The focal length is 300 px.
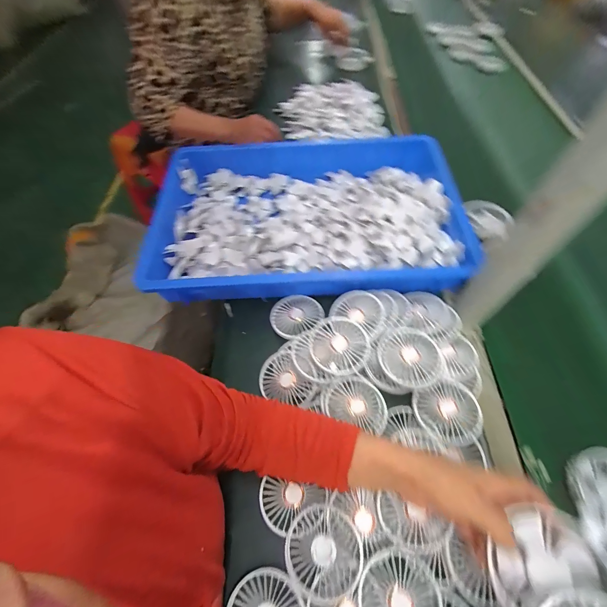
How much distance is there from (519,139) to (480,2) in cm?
80.3

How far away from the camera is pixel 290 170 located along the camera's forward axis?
28.82 inches

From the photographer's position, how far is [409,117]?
1.428m

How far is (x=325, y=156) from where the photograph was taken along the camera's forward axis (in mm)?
702

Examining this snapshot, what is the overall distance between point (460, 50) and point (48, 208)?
2.036m

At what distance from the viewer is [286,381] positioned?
45.1 centimetres

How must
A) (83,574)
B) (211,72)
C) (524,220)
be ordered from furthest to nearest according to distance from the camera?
1. (211,72)
2. (524,220)
3. (83,574)

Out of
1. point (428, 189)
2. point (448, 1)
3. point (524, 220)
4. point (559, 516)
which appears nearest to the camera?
point (559, 516)

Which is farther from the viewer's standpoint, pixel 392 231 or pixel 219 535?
pixel 392 231

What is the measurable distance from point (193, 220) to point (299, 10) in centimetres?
92.8

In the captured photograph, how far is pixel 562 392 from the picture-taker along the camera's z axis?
455 mm

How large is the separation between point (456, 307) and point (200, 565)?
0.486 metres

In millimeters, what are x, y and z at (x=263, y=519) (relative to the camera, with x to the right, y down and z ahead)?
(-50, 273, 380)

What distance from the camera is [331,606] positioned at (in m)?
0.324

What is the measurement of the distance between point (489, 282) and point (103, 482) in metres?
0.498

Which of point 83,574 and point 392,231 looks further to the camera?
point 392,231

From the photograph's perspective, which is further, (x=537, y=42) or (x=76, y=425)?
(x=537, y=42)

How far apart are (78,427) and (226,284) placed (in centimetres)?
32.7

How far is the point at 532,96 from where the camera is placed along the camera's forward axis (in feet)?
3.392

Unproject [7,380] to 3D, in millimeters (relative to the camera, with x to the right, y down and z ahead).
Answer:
(-161, 42, 164)

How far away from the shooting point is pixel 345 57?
1.020 m

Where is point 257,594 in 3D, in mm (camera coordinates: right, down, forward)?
(-52, 331, 343)

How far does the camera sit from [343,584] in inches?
13.48
